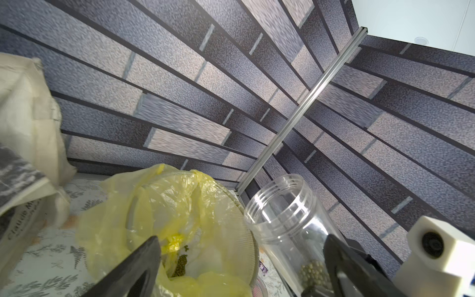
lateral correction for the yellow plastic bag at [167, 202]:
Left.
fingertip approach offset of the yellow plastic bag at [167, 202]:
6 in.
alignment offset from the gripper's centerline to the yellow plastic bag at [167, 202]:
Left: 5 in, down: 5 in.
